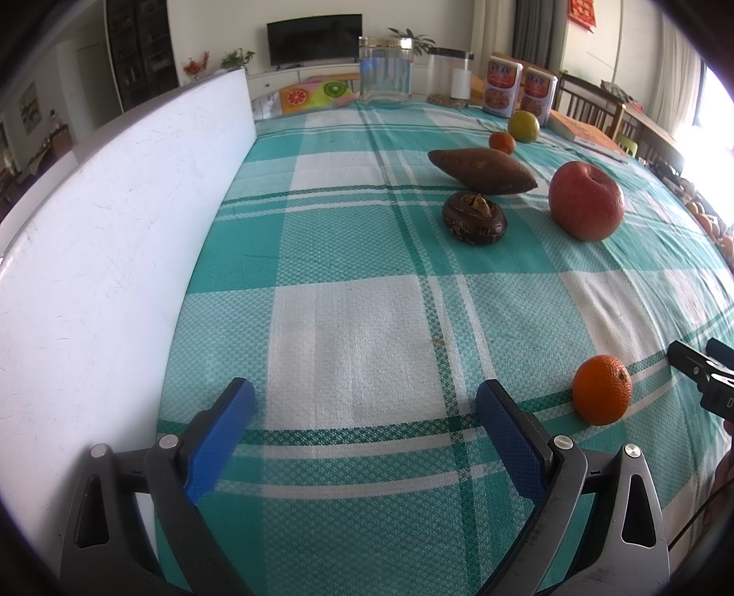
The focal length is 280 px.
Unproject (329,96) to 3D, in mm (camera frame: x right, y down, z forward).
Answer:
(-51, -315, 346)

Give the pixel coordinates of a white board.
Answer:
[115,229]

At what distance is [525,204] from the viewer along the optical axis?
0.660 feet

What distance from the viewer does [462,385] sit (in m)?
0.114

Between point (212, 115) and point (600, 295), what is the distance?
1.036 ft

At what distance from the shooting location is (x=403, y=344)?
127 millimetres

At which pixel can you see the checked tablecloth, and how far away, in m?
(349, 321), 0.134 m

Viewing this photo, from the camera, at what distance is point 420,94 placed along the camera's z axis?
1.403ft

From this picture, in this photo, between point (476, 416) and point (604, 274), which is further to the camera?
point (604, 274)

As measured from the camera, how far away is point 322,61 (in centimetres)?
189.5

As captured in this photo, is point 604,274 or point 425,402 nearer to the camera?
point 425,402

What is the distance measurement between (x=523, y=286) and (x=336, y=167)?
7.17 inches

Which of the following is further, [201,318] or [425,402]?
[201,318]

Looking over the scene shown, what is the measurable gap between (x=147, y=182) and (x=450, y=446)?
184mm

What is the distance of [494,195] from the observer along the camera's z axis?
207 millimetres

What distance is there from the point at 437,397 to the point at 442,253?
8.7 centimetres

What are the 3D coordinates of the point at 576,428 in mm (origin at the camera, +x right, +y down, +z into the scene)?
(101, 59, 96)

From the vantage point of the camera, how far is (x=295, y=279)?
150mm

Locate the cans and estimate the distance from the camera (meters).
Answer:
(537, 91), 0.343 meters

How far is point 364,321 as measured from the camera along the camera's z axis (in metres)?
0.134
